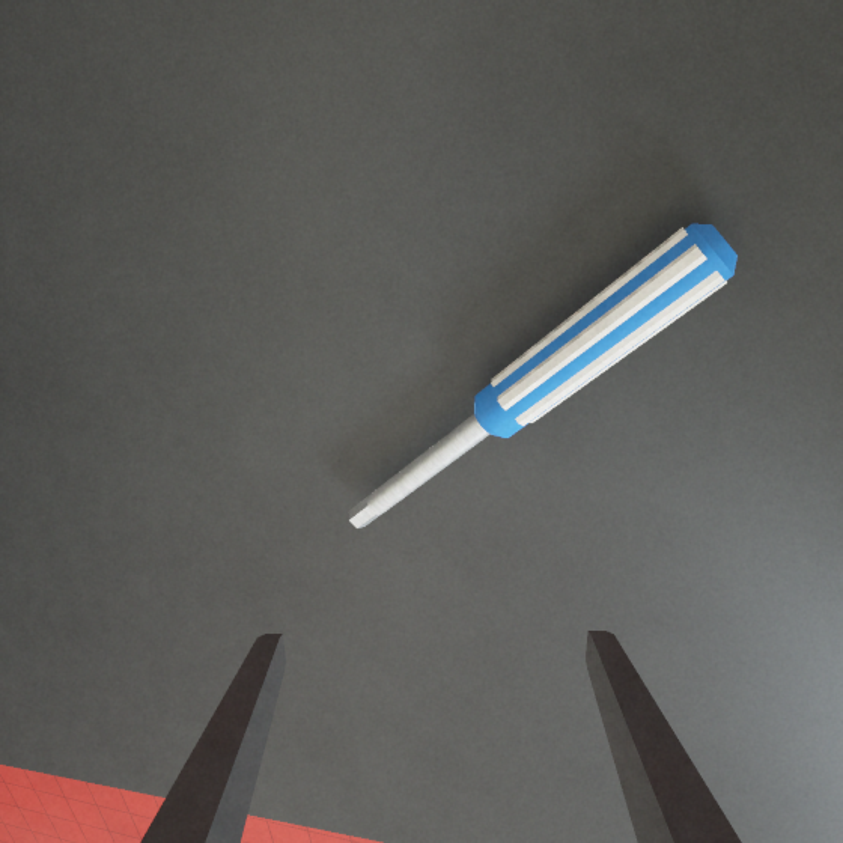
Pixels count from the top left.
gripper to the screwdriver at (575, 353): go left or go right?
right
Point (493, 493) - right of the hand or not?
Yes
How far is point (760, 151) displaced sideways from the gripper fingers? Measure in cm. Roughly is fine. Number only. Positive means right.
7
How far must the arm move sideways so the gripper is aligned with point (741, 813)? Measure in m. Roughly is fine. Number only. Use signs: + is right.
0.11
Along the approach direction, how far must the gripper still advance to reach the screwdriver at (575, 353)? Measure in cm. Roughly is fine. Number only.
6
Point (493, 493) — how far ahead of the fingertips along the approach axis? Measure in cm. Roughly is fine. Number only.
8
